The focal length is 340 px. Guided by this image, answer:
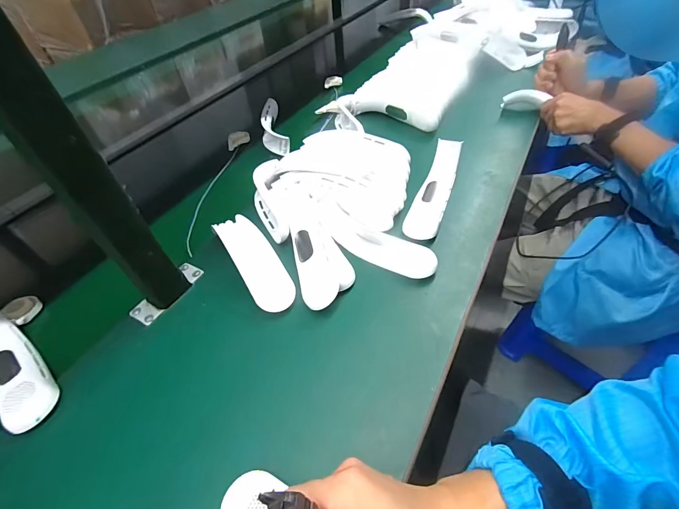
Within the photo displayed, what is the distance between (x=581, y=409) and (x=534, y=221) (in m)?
0.762

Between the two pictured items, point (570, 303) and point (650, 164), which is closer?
point (650, 164)

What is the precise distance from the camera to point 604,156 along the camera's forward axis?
0.668 m

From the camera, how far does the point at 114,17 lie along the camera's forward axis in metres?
1.559

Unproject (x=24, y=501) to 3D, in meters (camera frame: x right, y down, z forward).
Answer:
(-0.303, 0.238, 0.326)

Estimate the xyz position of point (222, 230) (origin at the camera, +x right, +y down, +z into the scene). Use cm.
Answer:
(-16.4, -3.3, 47.6)

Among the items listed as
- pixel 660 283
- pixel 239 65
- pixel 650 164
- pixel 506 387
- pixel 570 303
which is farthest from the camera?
pixel 239 65

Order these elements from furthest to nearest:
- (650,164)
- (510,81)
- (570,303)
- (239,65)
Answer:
(239,65) > (510,81) > (570,303) > (650,164)

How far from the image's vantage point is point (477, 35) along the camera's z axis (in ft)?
3.005

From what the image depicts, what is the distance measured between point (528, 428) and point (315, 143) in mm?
536

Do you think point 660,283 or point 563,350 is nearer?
point 660,283

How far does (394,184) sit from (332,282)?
8.05 inches

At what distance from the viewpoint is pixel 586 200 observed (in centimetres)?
79.8

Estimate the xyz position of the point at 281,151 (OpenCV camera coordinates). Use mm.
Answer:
(-119, -213, 703)

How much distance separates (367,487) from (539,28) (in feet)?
4.234

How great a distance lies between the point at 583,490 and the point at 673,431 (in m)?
0.073

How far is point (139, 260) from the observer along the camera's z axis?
38.8cm

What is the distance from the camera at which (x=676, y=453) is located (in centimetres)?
22.7

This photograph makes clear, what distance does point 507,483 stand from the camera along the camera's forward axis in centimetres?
22.7

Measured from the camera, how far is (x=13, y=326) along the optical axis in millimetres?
448

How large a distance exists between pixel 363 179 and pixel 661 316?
2.230 feet

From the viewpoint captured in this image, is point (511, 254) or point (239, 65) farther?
point (239, 65)

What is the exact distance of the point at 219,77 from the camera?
2.132 meters
